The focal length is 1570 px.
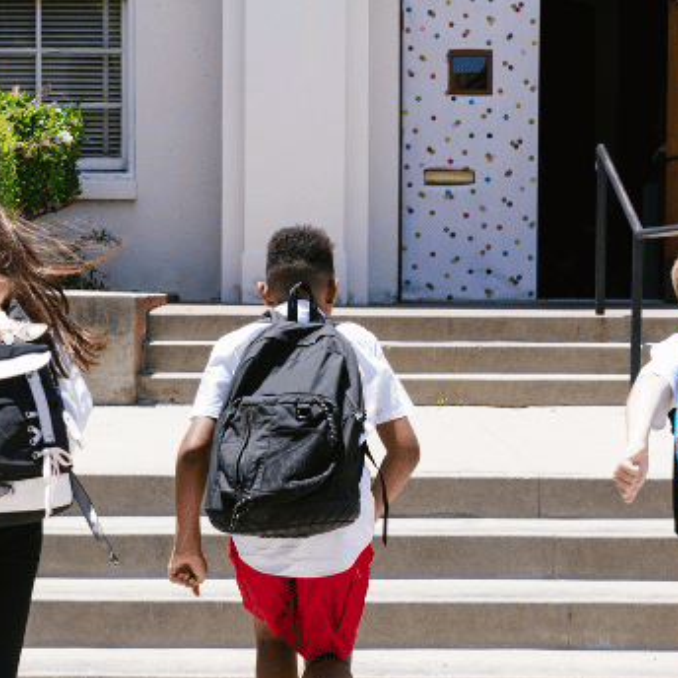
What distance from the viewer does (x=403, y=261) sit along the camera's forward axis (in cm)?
1163

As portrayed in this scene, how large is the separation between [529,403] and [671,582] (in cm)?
280

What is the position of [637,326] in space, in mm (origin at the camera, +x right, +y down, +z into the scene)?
(1557, -68, 8113)

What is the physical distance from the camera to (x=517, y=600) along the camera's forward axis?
5.53 m

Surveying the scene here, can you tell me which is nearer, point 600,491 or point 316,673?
point 316,673

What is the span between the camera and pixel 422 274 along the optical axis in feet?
38.3

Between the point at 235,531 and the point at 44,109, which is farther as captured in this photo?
the point at 44,109

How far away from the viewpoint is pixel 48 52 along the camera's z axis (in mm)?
11647

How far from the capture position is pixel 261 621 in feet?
13.6

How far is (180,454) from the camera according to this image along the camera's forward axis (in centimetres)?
403

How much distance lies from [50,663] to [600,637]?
189 centimetres

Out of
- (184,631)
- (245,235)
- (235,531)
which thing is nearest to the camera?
(235,531)

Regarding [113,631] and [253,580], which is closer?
[253,580]

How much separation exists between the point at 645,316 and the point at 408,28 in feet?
10.5

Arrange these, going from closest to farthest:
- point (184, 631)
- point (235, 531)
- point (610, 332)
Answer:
point (235, 531) → point (184, 631) → point (610, 332)

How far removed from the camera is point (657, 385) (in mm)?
3868

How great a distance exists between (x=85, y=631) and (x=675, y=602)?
2080 millimetres

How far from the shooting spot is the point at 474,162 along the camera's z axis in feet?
38.1

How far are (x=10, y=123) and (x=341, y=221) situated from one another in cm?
232

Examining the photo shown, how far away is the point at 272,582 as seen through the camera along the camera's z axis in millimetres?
4042

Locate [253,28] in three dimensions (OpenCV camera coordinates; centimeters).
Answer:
(-57, -207, 1067)

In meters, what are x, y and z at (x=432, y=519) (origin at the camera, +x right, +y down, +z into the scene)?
(0.37, 0.71, 6.12)

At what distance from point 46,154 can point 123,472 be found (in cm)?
485
